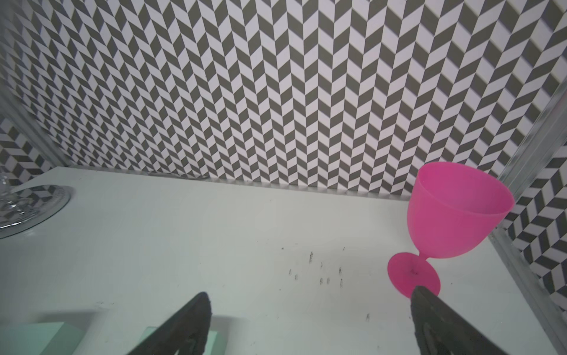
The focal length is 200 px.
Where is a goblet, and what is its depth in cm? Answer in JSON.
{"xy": [454, 215], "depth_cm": 18.8}
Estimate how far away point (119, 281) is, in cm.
31.6
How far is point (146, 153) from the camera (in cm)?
53.2
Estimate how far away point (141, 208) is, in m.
0.440
